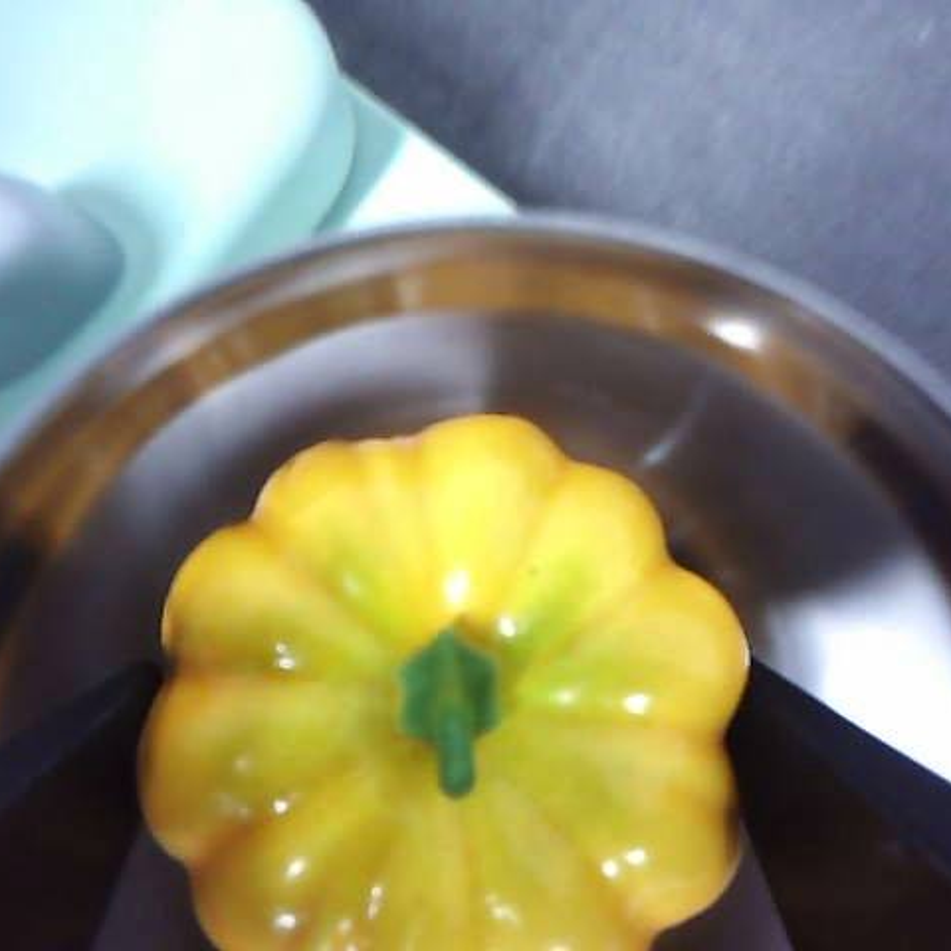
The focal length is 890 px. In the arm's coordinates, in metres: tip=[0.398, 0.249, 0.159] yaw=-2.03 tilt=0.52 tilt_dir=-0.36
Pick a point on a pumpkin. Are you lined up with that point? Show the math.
Pumpkin: pixel (452, 684)
Spot straight below the gripper: (445, 686)
Gap right in the picture ~ 0.001 m
Gap up in the picture ~ 0.004 m
Picture right, in the arm's axes = (cos(yaw), sin(yaw)) = (cos(-2.03), sin(-2.03)) = (-0.443, -0.896)
Picture up, in the arm's axes = (-sin(yaw), cos(yaw)) = (0.896, -0.443)
Move = gap right * picture right + gap up * picture up = 0.001 * (-0.443, -0.896) + 0.004 * (0.896, -0.443) = (0.003, -0.003) m
Target = tip + move = (0.398, 0.249) + (0.003, -0.003) = (0.401, 0.246) m
Length of the move = sqrt(0.003**2 + (-0.003)**2) = 0.004 m
Lined up (within 0.02 m)? 0.004 < 0.02, so yes
